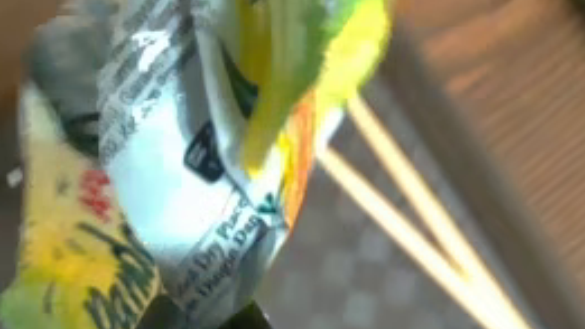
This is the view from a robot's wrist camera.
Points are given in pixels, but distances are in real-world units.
pixel (442, 296) to pixel (435, 39) straight line	4 inches
depth difference (pixel (559, 321) farther than pixel (175, 224))	9 inches
pixel (395, 224) z distance from camera	11 inches
straight-line distance pixel (559, 321) to pixel (175, 224)	10 inches
